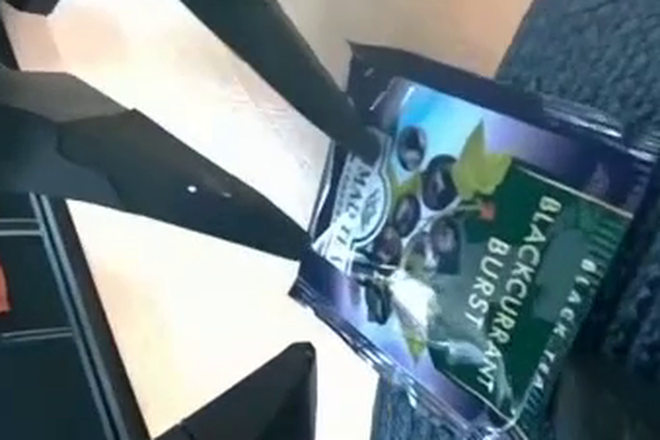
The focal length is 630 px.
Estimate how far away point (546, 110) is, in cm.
10.4
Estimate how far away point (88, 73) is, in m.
0.251
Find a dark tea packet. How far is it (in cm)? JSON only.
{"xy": [472, 228], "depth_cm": 11.2}
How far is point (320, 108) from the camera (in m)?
0.125
